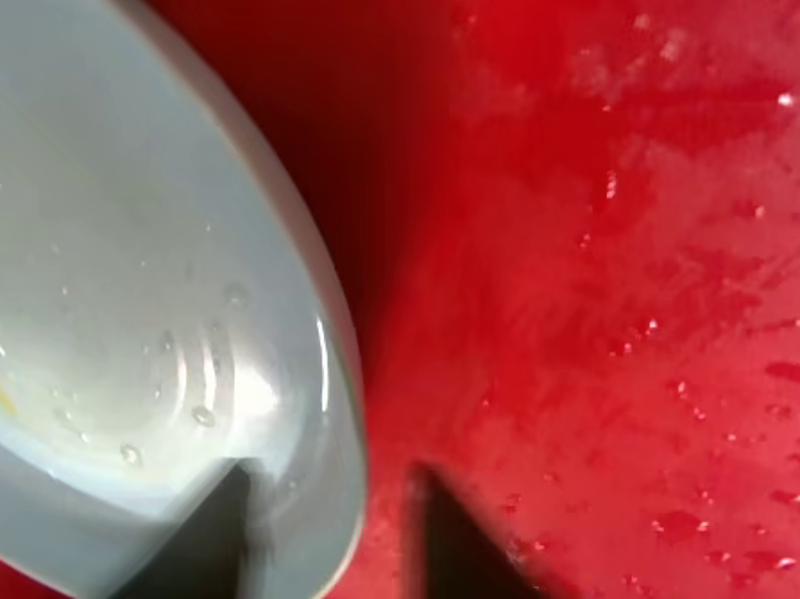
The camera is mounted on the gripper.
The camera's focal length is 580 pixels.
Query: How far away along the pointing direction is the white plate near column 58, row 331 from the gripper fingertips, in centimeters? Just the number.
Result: 5.3
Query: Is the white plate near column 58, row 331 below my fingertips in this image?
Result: no
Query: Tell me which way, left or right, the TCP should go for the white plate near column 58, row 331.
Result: left
